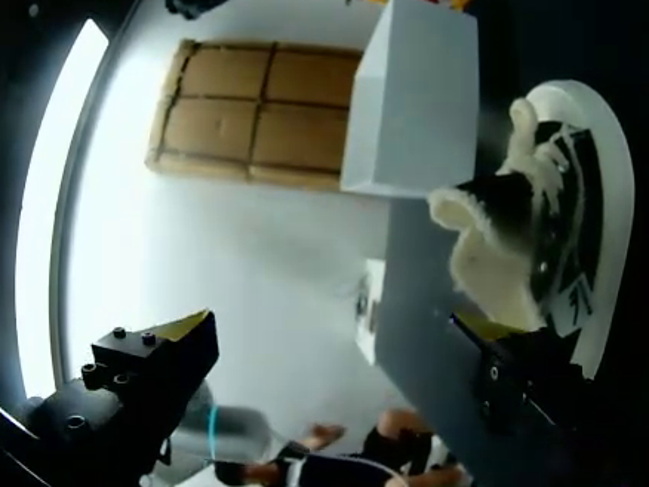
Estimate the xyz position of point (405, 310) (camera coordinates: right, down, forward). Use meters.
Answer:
(0.159, 0.135, 0.604)

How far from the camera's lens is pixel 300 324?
1633 mm

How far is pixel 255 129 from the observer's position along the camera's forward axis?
148.2cm

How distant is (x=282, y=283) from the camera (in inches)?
63.88

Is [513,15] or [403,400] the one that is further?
[403,400]

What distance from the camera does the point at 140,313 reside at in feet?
5.143

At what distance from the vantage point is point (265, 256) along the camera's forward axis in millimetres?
1615

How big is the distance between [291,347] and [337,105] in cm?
128.9

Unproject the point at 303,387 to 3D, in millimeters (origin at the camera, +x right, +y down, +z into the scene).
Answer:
(-124, 816, 1644)

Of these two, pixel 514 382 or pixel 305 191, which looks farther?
pixel 305 191

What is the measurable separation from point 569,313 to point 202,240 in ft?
5.441

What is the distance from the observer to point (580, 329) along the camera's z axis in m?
0.145

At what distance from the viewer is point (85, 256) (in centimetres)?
155.2

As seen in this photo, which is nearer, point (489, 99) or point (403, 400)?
point (489, 99)

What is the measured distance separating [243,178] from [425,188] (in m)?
1.287

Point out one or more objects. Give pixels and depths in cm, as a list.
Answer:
- shoe [554, 228]: 14.5 cm
- white box [421, 105]: 36.5 cm

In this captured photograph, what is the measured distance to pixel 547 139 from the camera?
163 mm

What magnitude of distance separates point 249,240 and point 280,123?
24.45 inches
